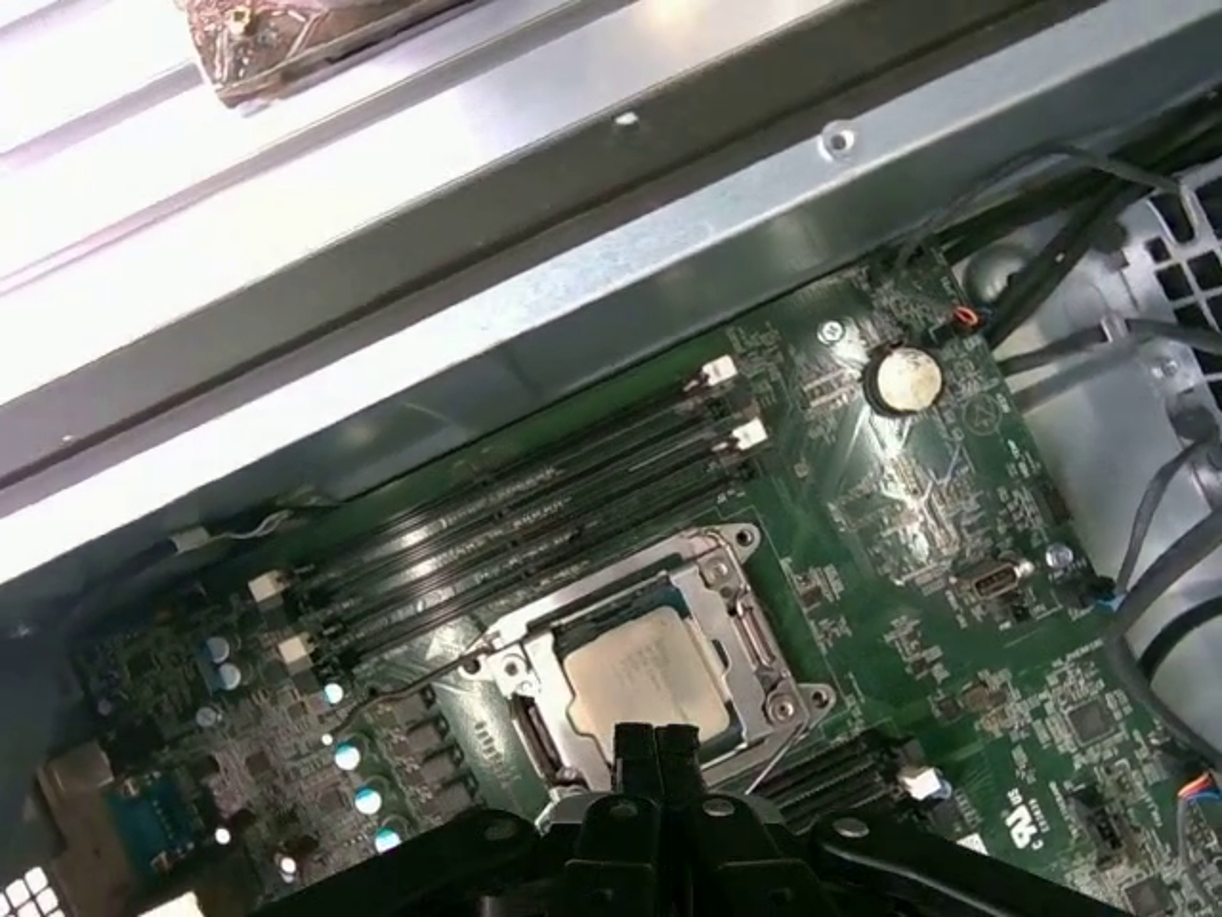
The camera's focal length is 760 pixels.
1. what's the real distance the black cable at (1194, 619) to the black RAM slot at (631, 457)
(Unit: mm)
189 millimeters
